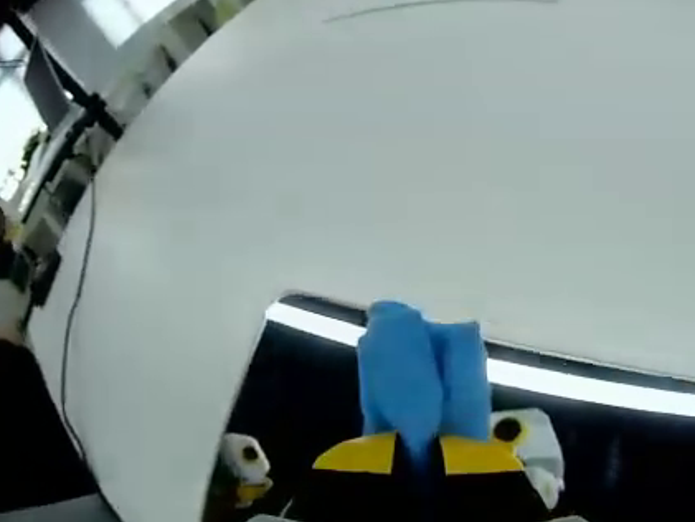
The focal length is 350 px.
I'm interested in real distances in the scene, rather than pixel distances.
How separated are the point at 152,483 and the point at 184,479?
38 mm

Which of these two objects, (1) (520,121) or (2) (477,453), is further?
(1) (520,121)

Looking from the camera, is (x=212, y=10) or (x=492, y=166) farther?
(x=212, y=10)

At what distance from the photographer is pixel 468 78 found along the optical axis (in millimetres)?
220

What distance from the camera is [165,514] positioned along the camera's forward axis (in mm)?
157

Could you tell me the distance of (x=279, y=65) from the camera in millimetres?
365

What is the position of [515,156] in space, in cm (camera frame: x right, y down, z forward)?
(9.1, -6.0, 17.1)

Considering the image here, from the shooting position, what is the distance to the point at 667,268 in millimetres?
109

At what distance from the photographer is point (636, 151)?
0.14 meters

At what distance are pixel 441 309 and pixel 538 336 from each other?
4.5 cm

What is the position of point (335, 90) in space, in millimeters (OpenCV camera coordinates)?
(-14, -148, 278)

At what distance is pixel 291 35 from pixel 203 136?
0.21 metres

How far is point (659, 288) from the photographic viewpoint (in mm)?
107

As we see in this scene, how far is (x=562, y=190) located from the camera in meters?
0.15

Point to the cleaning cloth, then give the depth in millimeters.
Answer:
(418, 370), 105 millimeters

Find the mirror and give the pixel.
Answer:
(646, 445)

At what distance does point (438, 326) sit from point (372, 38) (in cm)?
32.3

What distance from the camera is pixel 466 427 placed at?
0.323 feet
